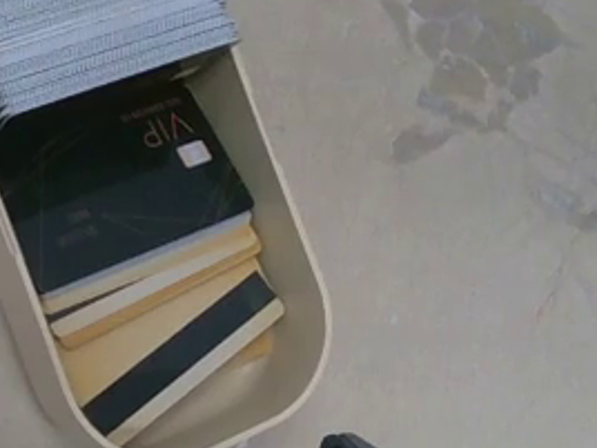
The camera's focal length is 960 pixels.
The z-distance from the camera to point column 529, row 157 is 45.6 centimeters.
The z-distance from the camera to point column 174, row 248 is 33.2 centimeters.
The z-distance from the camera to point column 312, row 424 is 37.7 centimeters.
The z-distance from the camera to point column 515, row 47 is 46.3 centimeters.
